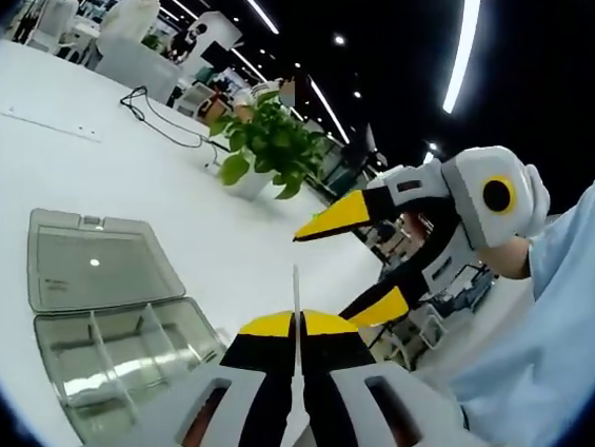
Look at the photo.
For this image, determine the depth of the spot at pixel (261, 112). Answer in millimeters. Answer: I'd estimate 584 mm.
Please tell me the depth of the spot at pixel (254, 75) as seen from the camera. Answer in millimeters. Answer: Close to 4748 mm.
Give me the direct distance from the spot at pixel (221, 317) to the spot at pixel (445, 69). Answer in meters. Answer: About 3.360 m.
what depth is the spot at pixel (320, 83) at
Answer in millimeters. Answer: Approximately 4527 mm.
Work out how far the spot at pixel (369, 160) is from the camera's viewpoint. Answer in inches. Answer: Roughly 78.0 in.
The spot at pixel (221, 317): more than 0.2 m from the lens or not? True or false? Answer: True
